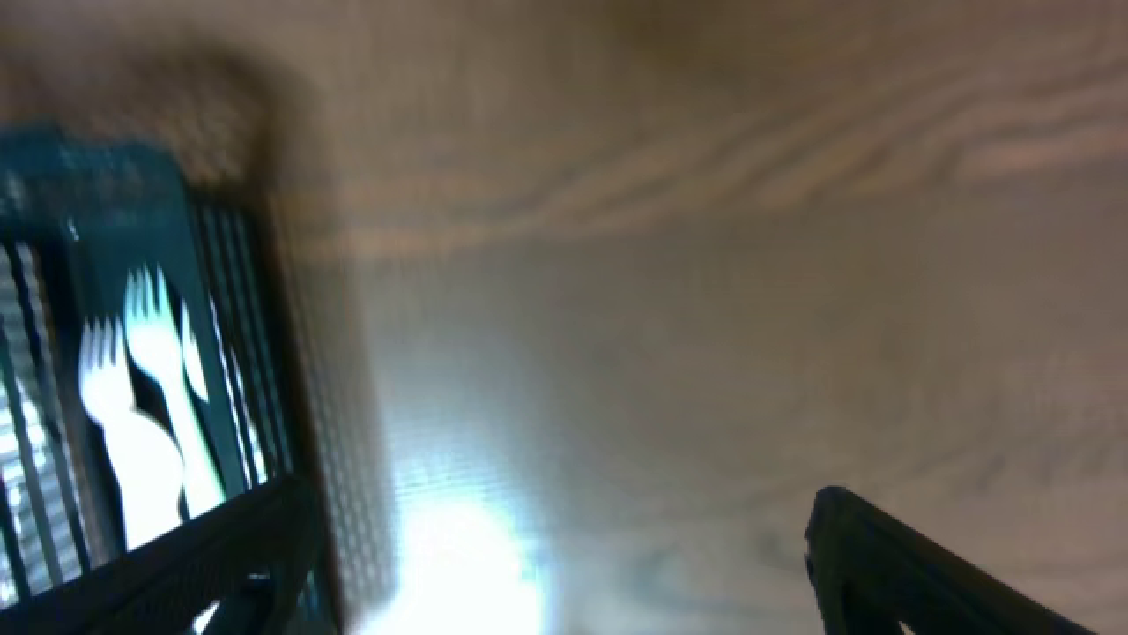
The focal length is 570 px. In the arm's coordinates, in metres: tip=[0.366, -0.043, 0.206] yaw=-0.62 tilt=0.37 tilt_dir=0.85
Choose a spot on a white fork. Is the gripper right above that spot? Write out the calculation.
White fork: pixel (150, 323)
Where the gripper would land: (545, 356)
Offset right in the picture ≈ -0.203 m
Offset up in the picture ≈ 0.018 m
Picture right, in the arm's axes = (cos(yaw), sin(yaw)) = (cos(-0.62), sin(-0.62)) = (0.814, -0.581)
Picture up, in the arm's axes = (-sin(yaw), cos(yaw)) = (0.581, 0.814)
Move = offset right × picture right + offset up × picture up = -0.203 × (0.814, -0.581) + 0.018 × (0.581, 0.814) = (-0.155, 0.133) m
New position = tip + move = (0.366, -0.043) + (-0.155, 0.133) = (0.211, 0.090) m
Distance to move = √((-0.155)² + 0.133²) = 0.204 m
Lined up (within 0.02 m)? 0.204 ≥ 0.02, so no
